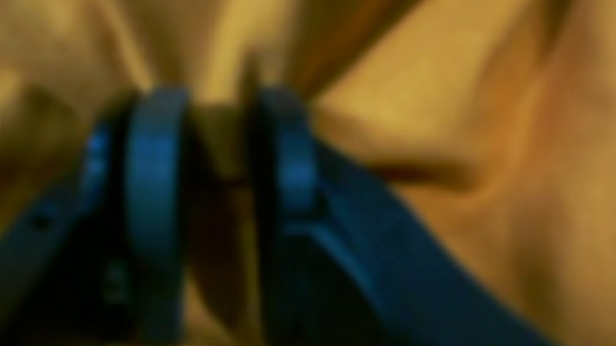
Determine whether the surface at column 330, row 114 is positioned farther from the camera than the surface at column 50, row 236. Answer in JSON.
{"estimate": true}

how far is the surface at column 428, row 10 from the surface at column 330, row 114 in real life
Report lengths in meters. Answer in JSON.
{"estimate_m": 0.025}

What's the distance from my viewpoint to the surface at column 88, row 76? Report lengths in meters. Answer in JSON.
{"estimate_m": 0.105}

